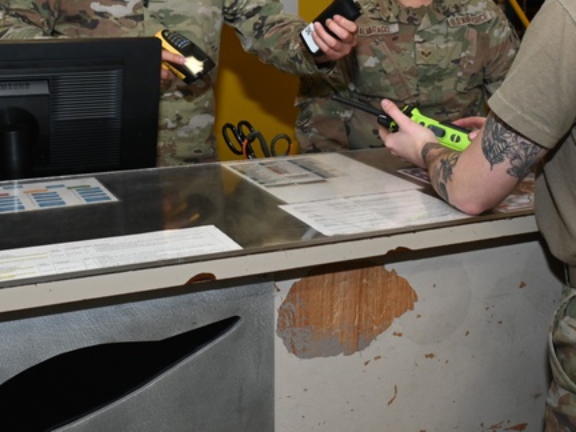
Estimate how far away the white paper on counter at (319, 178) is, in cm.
167.9
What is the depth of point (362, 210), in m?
1.422
